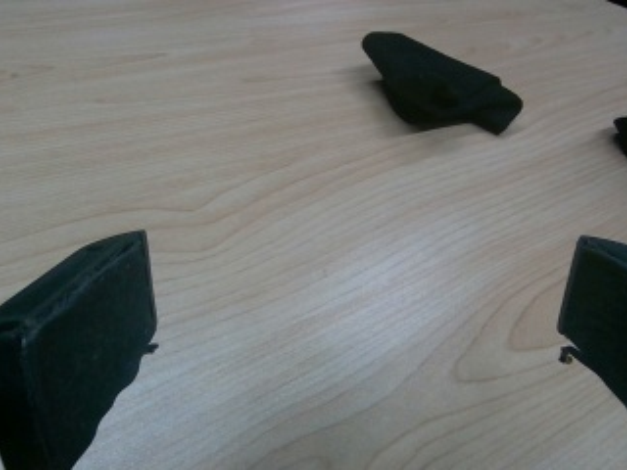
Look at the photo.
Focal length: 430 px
I'd like the distance from the camera to the surface at (x=112, y=351). (in inches) Roughly is fine.
3

What depth would a depth sensor at the camera report for the surface at (x=494, y=157) in inches? Roughly is fine.
10

distance camera the surface at (x=577, y=394)
(in inches) Roughly is fine.
6

With the surface at (x=130, y=247) as zero, what's the depth of the surface at (x=430, y=396) in inches? Roughly is fine.
2

